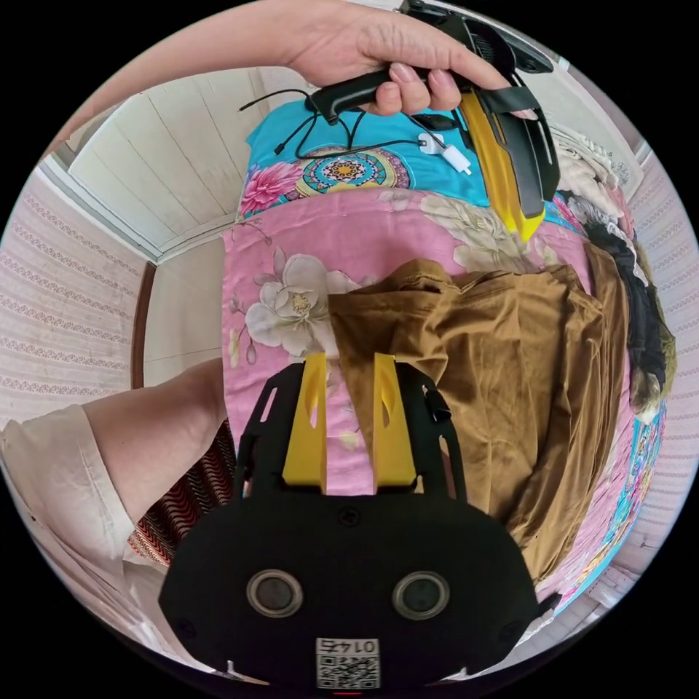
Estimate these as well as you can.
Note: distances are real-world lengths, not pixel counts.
<question>How far is it from pixel [193, 282] over to pixel [474, 461]?</question>
<answer>1.358 metres.</answer>
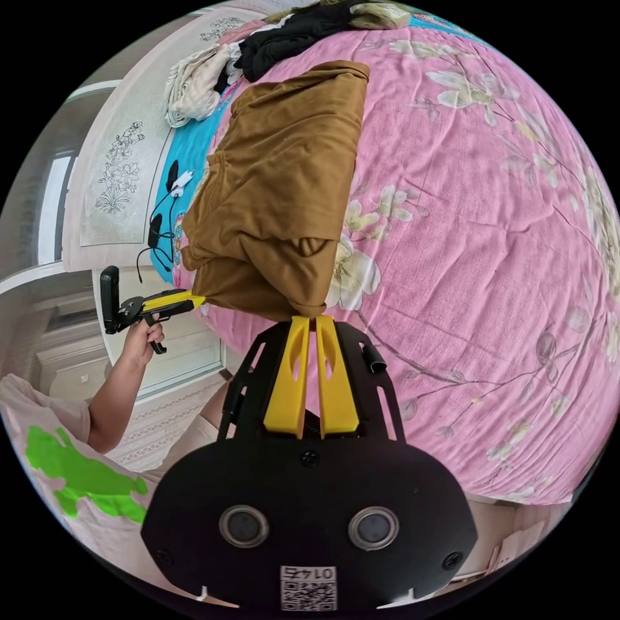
<question>How far is it from pixel [464, 320] over to pixel [203, 336]?</question>
<answer>1.656 metres.</answer>
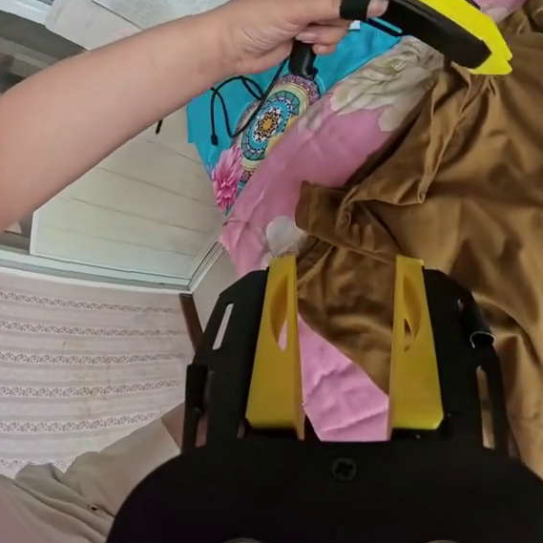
<question>How far is it from pixel [426, 138] over to pixel [180, 352]?</question>
<answer>1.537 metres.</answer>
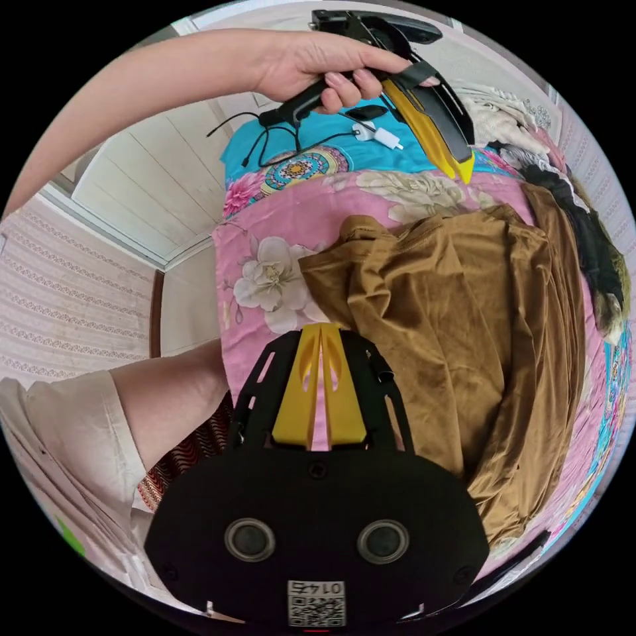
<question>How far is it from pixel [199, 193] over to pixel [195, 271]?</question>
<answer>0.548 metres.</answer>
